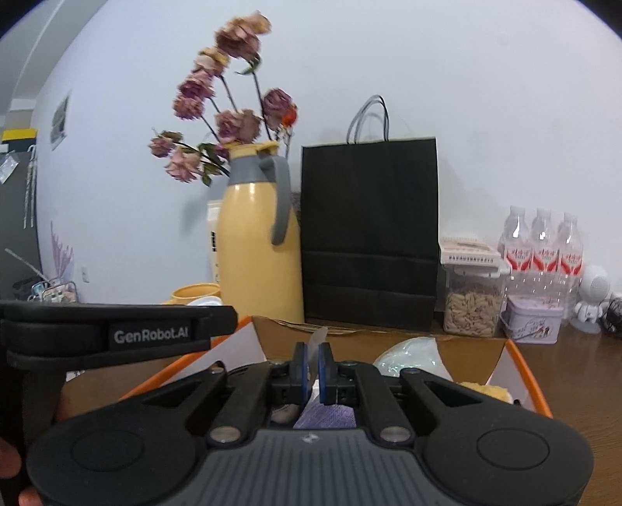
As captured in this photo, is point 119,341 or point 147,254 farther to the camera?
point 147,254

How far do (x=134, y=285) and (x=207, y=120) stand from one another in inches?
27.50

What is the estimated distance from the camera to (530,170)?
422 mm

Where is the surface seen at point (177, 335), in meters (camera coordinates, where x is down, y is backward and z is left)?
(0.021, -0.101, 0.051)

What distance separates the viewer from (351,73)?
1.685 feet

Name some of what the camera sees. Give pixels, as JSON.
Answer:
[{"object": "thin translucent strip", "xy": [317, 338]}]

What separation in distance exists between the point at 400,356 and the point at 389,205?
328mm

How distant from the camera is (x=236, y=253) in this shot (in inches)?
16.69

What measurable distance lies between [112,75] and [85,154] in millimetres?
415

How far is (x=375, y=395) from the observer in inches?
2.91

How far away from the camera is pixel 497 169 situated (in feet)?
1.489

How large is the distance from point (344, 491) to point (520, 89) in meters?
0.690

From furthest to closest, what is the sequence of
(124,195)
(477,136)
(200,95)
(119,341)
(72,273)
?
(72,273)
(124,195)
(477,136)
(200,95)
(119,341)

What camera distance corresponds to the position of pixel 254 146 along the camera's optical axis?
0.400 m

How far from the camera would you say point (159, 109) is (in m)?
0.747

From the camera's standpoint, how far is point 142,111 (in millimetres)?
780

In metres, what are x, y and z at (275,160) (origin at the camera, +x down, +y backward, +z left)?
(-0.163, -0.367, 0.050)

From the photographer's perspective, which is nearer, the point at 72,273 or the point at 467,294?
the point at 467,294
